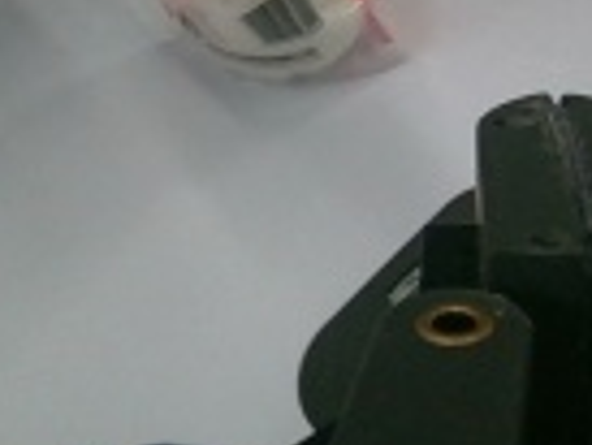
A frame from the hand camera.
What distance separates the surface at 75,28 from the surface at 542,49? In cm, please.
about 22.7 cm
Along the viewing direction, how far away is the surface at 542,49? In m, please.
about 0.340 m
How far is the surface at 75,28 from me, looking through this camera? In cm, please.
about 45.9 cm
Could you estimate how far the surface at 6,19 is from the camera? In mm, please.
about 484 mm
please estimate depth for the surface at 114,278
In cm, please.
about 36.8 cm
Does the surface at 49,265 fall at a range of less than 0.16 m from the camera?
no
